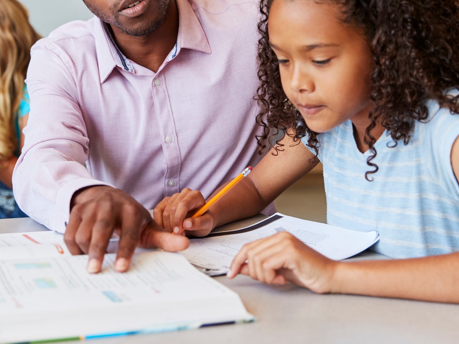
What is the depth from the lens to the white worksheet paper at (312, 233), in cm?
101.7
